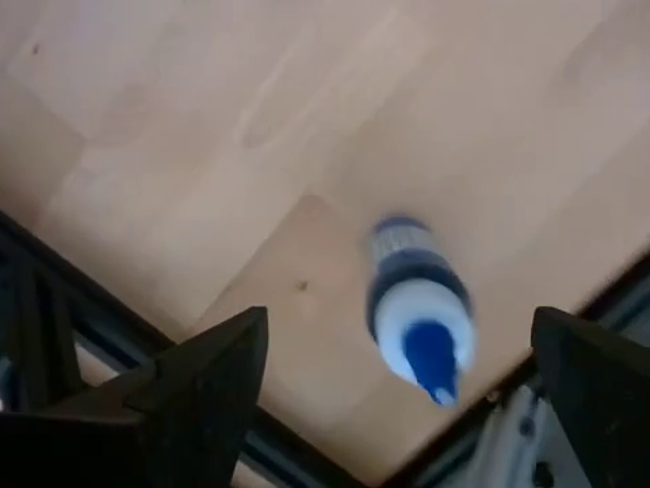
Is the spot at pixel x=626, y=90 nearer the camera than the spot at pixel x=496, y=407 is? Yes
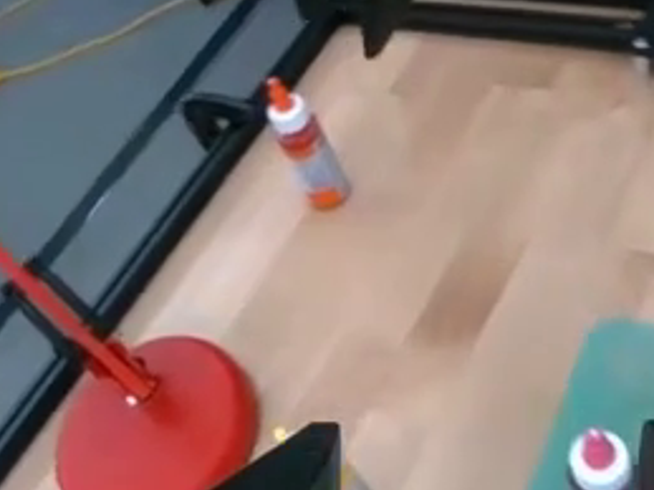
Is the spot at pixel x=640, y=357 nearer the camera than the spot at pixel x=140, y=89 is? Yes
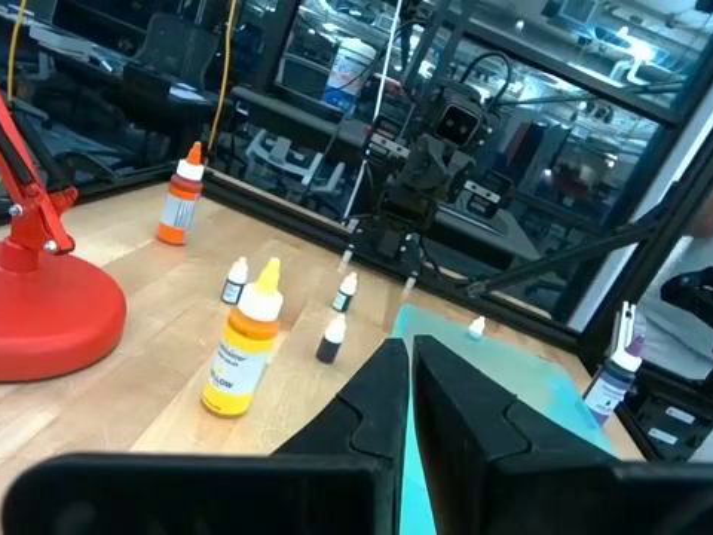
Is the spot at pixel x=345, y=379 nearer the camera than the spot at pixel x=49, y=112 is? Yes
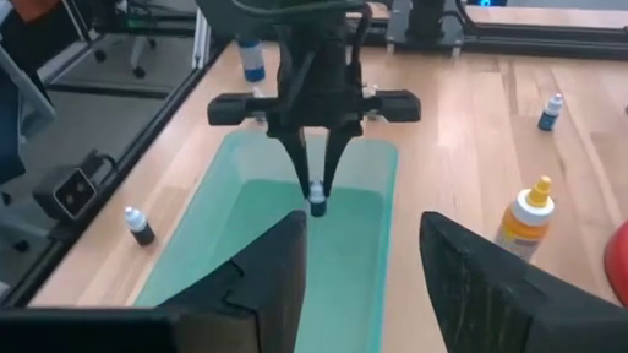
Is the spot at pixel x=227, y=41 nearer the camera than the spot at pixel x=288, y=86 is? No
